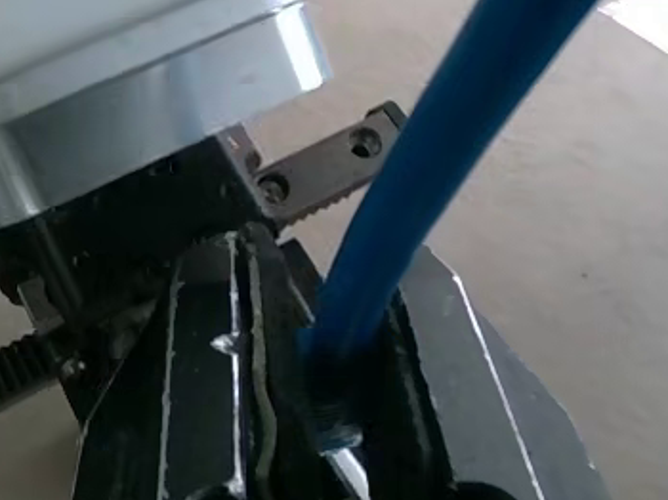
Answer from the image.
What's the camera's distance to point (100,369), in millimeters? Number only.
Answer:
132
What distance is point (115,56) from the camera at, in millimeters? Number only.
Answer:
87
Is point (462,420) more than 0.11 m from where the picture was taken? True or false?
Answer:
false
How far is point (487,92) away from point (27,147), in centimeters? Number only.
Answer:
6.0
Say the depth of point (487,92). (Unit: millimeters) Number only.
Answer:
55
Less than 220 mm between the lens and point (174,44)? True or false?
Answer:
true
